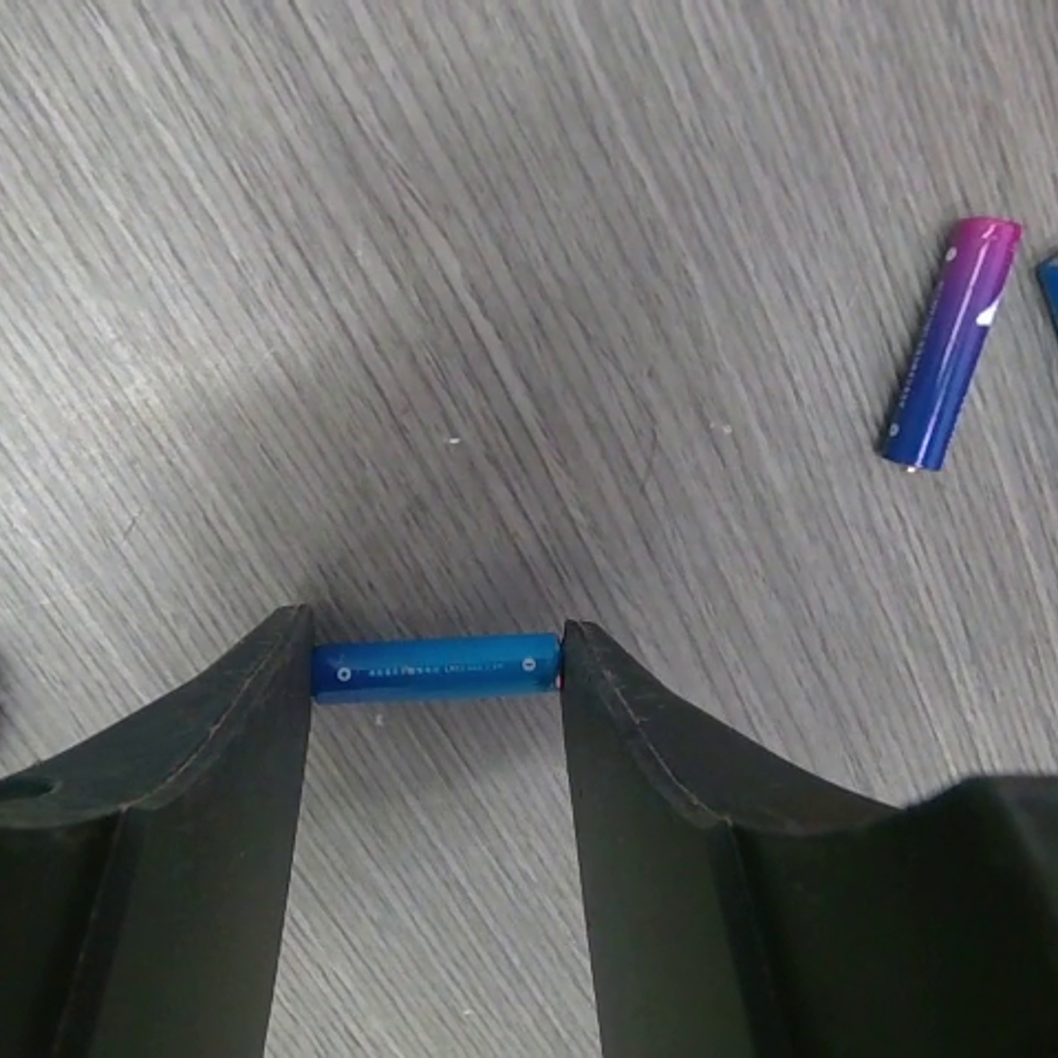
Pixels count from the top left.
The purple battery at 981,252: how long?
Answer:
My estimate is 1.7 inches.
